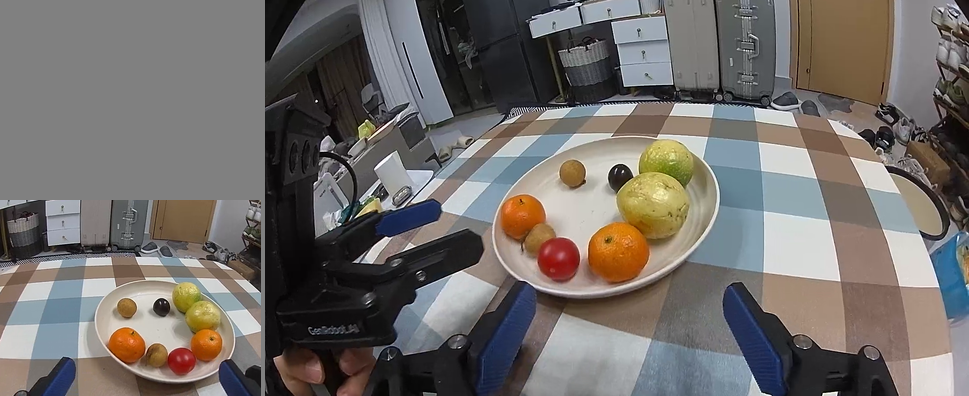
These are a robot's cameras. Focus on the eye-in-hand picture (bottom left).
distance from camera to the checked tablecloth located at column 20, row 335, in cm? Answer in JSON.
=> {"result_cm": 21.1}
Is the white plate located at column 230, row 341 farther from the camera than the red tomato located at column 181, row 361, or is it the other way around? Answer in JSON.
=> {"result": "white plate"}
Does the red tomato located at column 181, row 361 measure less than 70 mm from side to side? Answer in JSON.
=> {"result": true}
